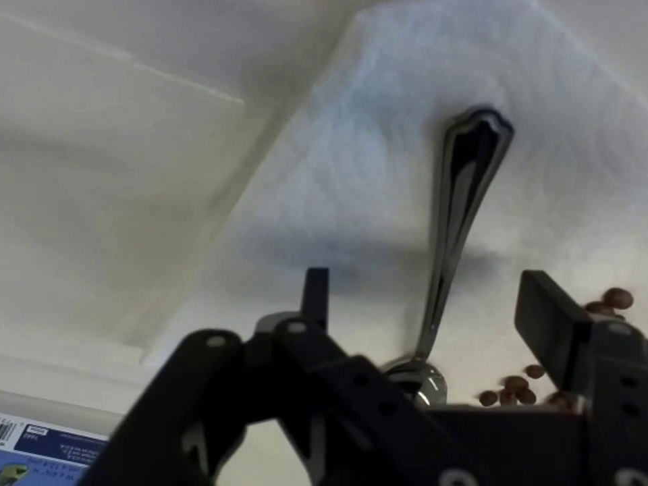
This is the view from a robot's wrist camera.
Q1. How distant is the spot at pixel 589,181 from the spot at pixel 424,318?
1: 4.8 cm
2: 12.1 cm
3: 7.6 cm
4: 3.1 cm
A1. 3

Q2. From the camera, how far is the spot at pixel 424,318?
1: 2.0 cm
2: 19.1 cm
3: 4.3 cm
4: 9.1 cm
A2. 2

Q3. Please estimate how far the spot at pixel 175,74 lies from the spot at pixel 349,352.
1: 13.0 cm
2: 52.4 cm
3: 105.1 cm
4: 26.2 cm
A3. 1

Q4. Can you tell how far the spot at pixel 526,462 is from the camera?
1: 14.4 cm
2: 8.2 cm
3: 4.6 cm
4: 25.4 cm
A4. 2

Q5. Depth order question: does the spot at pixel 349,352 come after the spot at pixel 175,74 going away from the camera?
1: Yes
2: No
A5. 1

